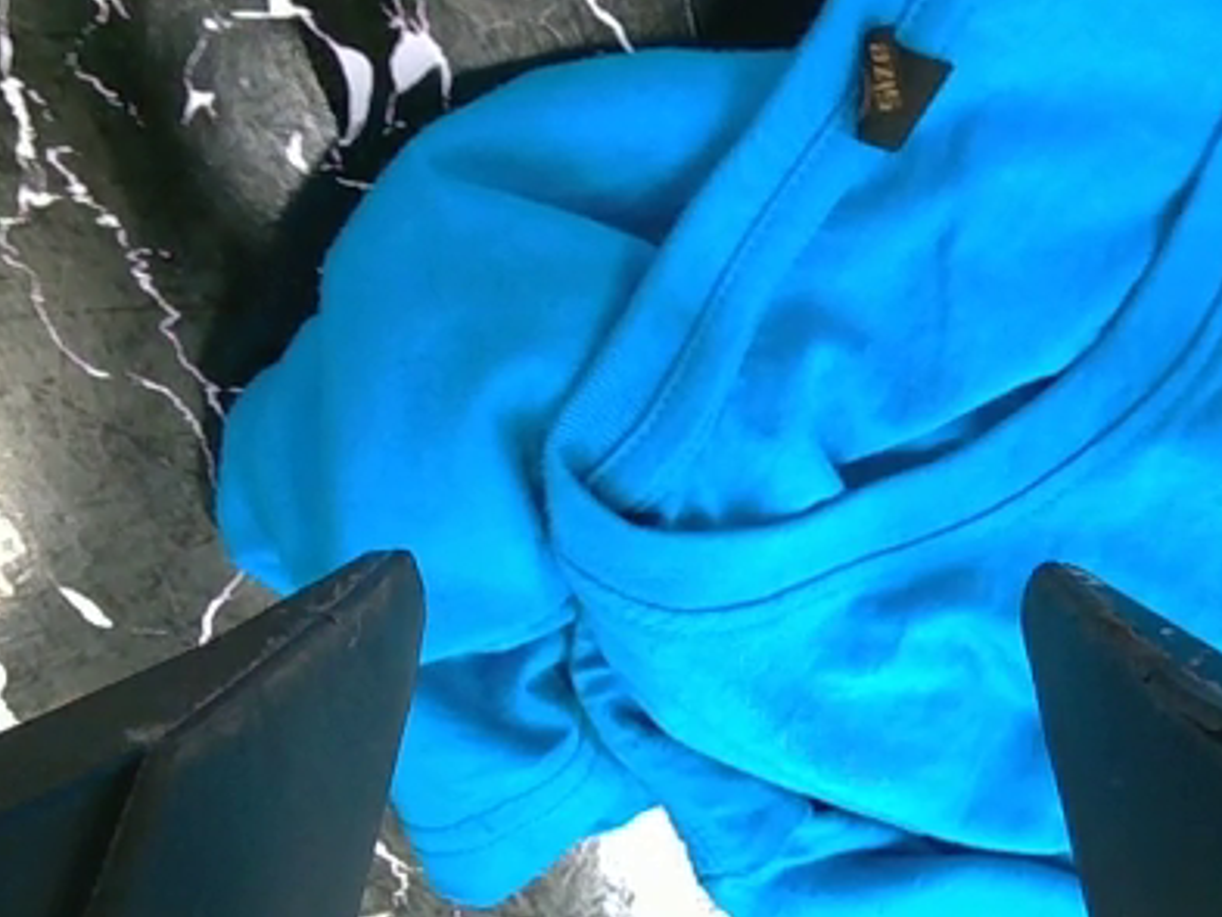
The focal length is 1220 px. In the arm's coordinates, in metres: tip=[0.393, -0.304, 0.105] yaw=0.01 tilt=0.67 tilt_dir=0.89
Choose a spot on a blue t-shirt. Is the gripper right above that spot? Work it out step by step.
Blue t-shirt: at (729, 399)
Where the gripper would land: (594, 456)
Gap right in the picture ≈ 0.023 m
Gap up in the picture ≈ 0.006 m
Picture right, in the arm's axes = (cos(yaw), sin(yaw)) = (cos(0.01), sin(0.01)) = (1.000, 0.010)
Picture up, in the arm's axes = (-sin(yaw), cos(yaw)) = (-0.010, 1.000)
Move = gap right · picture right + gap up · picture up = 0.023 · (1.000, 0.010) + 0.006 · (-0.010, 1.000) = (0.023, 0.006) m
Goal = tip + move = (0.393, -0.304) + (0.023, 0.006) = (0.416, -0.298) m
Distance to move = √(0.023² + 0.006²) = 0.024 m
Lined up (within 0.02 m)? 0.024 ≥ 0.02, so no
